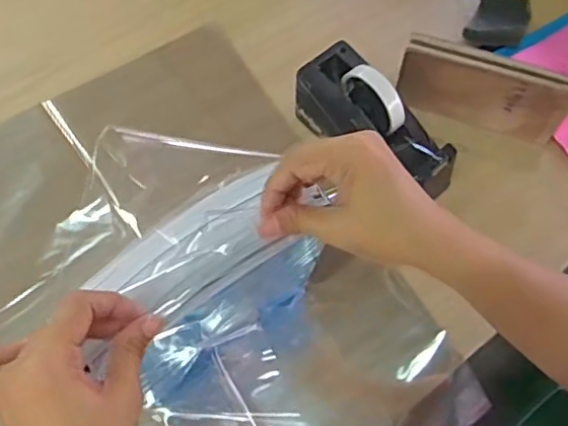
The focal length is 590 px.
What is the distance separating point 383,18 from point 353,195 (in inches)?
23.09

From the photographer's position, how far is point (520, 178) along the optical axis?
0.757 meters

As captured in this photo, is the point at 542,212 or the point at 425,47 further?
the point at 542,212

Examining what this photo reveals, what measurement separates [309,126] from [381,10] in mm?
242

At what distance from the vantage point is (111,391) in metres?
0.321

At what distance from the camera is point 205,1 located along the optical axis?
860mm

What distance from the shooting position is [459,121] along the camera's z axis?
29.48 inches

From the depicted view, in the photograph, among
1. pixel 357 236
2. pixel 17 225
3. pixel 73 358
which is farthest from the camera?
pixel 17 225

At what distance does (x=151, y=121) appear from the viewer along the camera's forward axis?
110.5 centimetres

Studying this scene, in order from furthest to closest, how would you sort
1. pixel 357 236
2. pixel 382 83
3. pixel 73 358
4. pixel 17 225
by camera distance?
1. pixel 17 225
2. pixel 382 83
3. pixel 357 236
4. pixel 73 358

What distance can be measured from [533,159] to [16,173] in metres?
0.643

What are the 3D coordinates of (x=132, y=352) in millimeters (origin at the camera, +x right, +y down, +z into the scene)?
(-87, 80, 343)

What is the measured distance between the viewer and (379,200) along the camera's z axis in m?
0.333

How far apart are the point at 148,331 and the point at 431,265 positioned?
0.559 feet

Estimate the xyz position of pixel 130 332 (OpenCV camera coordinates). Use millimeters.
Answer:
(-89, 69, 348)

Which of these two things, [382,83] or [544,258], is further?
[544,258]

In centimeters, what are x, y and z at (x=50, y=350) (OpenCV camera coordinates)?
(-11.7, 6.9, 30.2)

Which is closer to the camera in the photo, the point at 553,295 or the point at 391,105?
the point at 553,295

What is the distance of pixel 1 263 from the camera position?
0.680 meters

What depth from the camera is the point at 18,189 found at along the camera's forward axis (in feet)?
2.368

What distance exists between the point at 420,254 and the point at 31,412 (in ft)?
0.725

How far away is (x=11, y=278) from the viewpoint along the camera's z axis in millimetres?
680

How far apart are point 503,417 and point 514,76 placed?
1.779 ft
